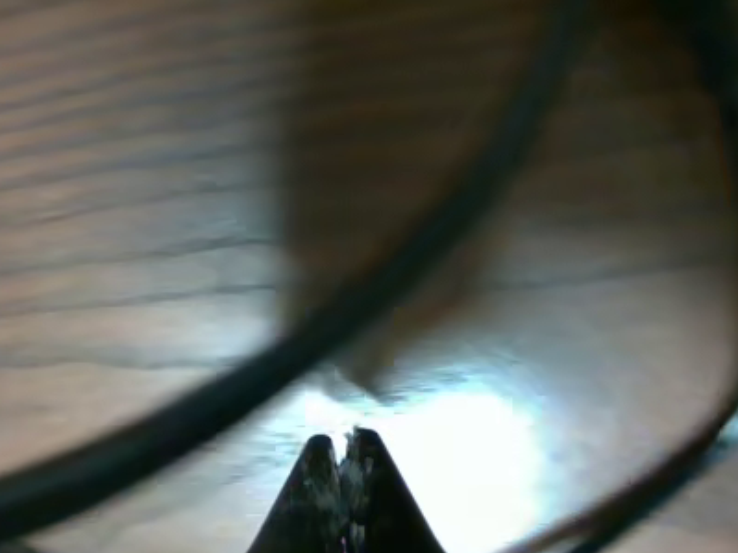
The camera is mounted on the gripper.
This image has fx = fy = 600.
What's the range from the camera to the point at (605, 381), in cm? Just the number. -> 10.4
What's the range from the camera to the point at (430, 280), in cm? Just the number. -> 10.0
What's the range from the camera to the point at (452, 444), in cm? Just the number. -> 11.1
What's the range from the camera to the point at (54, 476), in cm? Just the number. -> 12.3
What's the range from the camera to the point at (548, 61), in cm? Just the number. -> 8.7
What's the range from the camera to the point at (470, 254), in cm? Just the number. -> 9.8
